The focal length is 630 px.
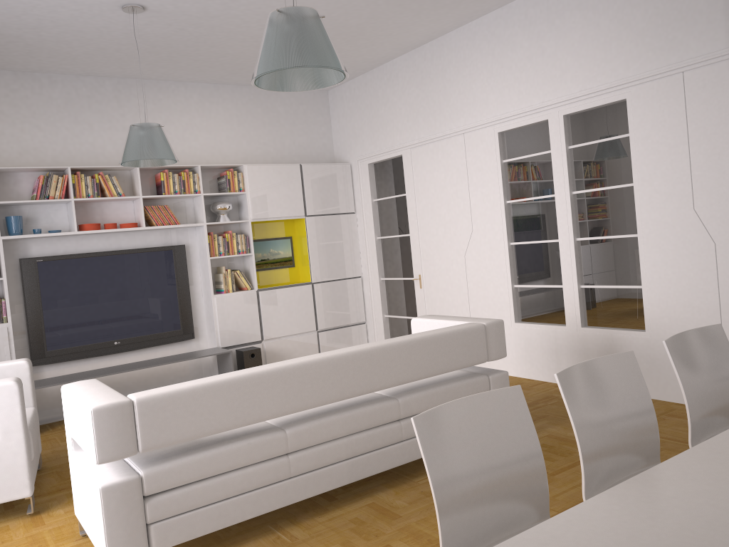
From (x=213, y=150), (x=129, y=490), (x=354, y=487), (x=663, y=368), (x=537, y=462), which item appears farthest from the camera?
(x=213, y=150)

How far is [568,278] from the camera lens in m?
5.54

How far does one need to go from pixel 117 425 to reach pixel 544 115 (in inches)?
171

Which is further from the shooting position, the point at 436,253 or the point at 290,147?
the point at 290,147

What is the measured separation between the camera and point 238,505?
3.15 meters

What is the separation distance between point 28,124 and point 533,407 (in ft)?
18.3

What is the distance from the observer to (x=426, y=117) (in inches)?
271

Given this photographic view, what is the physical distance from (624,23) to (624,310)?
2263 millimetres

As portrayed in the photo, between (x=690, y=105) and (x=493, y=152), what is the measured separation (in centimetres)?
193

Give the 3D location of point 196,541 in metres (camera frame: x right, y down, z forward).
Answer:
(-0.87, 1.46, 3.27)

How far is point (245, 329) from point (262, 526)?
4.03 meters

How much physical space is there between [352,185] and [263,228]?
1281mm

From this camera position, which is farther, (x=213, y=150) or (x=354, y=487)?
(x=213, y=150)

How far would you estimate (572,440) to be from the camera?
423 cm

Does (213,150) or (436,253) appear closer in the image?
(436,253)

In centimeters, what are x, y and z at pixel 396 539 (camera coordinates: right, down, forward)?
(16, 136, 308)

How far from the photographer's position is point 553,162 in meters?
5.56

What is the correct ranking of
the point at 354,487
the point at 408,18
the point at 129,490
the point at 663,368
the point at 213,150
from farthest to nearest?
the point at 213,150 > the point at 408,18 > the point at 663,368 > the point at 354,487 > the point at 129,490

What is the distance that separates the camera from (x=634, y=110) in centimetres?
488

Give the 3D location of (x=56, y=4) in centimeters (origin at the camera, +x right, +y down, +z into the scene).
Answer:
(-237, -197, 486)

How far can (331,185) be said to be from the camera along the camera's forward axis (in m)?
7.97

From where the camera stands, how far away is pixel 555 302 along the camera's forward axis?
5.74 m

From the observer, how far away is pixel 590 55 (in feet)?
16.9
